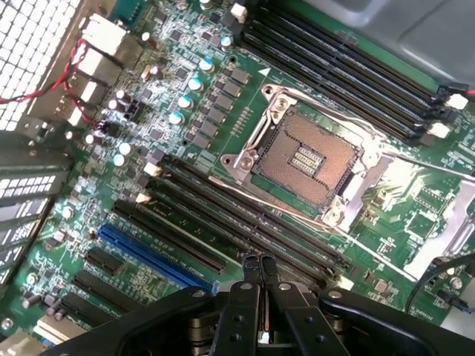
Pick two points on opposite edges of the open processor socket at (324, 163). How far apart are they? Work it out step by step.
Physical span ≈ 8.7 cm
Endpoints: (254, 130), (373, 186)
Span in the image = √((373 - 254)² + (186 - 130)²) = 132 px
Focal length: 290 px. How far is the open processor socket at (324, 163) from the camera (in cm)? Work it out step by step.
Depth = focal length · physical span / span in the image = 290 · 8.7 / 132 = 19.1 cm
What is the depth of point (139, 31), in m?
0.203
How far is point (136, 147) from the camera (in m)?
0.208
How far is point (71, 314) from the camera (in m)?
0.216
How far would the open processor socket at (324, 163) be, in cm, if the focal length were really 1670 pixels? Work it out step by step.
Depth = focal length · physical span / span in the image = 1670 · 8.7 / 132 = 110.1 cm
